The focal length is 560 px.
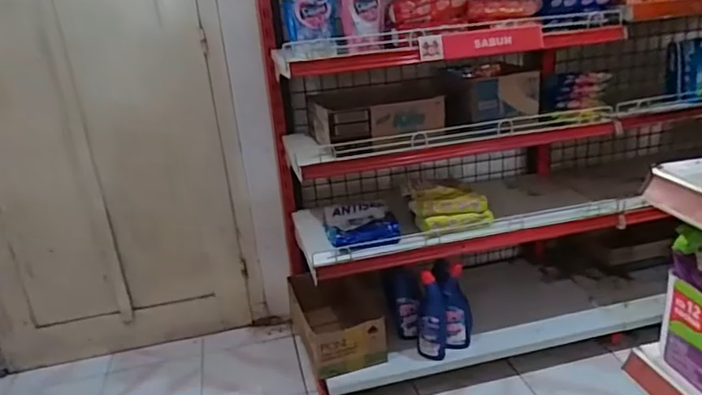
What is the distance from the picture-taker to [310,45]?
4.136 feet

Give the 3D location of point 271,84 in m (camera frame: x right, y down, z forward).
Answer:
(-0.224, -0.318, 1.579)

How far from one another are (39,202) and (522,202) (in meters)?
1.416

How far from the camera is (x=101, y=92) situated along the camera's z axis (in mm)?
1578

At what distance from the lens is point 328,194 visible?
1756mm

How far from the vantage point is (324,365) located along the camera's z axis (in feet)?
4.728

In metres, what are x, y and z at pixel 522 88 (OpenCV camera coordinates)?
(0.435, -0.276, 1.422)

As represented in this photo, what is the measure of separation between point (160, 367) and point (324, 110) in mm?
911

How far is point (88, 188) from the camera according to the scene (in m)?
1.642

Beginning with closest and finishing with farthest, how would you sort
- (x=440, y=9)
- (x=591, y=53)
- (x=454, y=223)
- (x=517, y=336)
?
(x=440, y=9) < (x=454, y=223) < (x=517, y=336) < (x=591, y=53)

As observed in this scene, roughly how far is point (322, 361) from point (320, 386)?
78 millimetres

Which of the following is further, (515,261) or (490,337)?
(515,261)

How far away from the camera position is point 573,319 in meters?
1.633

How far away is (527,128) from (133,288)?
51.27 inches

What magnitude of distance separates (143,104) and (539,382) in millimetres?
1355

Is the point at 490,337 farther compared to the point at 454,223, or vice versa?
the point at 490,337

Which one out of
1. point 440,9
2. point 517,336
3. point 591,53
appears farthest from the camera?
point 591,53

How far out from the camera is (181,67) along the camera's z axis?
5.413ft

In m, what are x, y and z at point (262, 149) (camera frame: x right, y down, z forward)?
(-0.279, -0.151, 1.772)

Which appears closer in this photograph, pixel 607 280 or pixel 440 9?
pixel 440 9

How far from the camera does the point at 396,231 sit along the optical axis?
1.466m

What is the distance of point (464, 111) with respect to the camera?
4.688 ft

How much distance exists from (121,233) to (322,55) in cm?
89.8
